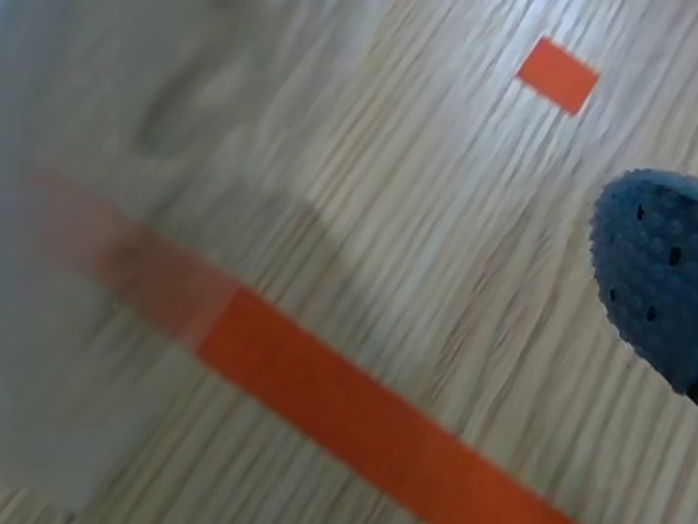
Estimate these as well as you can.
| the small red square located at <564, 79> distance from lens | 210 millimeters |
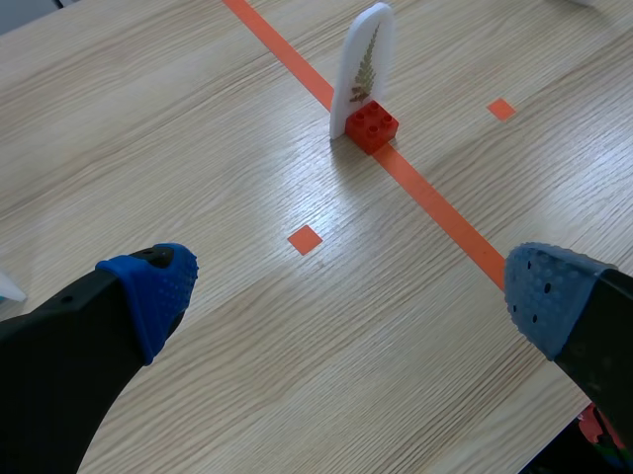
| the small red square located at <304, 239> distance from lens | 306 millimeters |
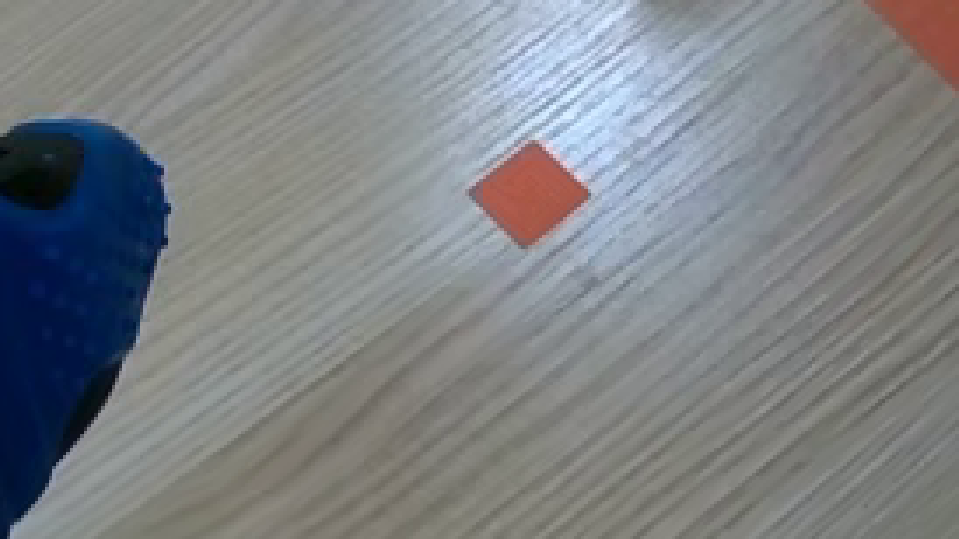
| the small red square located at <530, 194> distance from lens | 312 millimeters |
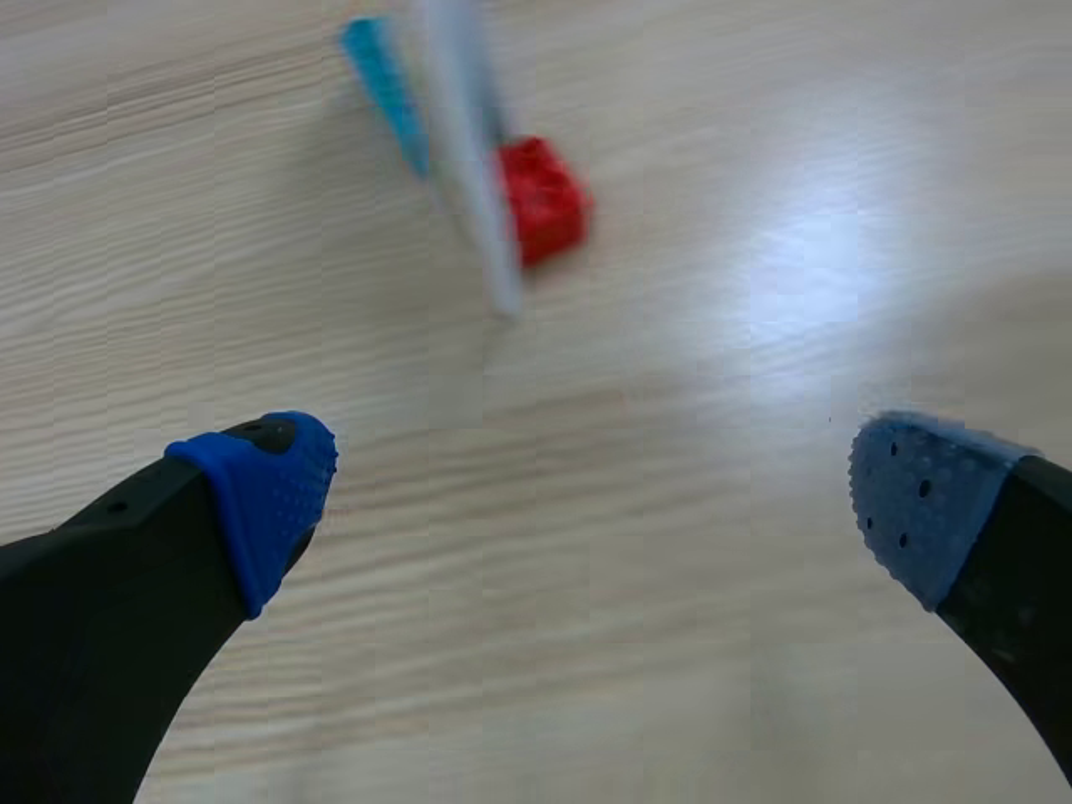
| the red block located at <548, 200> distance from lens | 212 millimeters |
